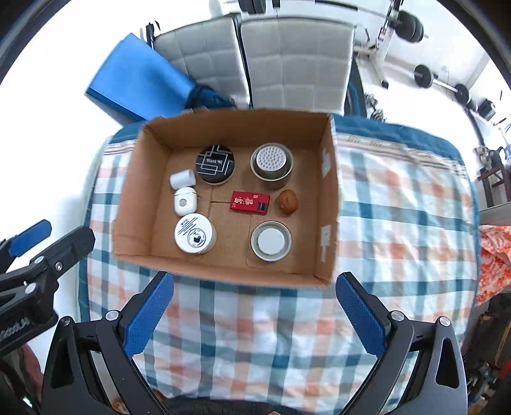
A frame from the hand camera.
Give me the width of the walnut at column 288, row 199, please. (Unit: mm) 35
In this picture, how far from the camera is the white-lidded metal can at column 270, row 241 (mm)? 311
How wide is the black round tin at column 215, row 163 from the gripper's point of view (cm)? 7.3
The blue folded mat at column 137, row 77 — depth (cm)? 48.3
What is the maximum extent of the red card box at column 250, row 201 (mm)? 68
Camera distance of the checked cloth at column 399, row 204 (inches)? 12.5
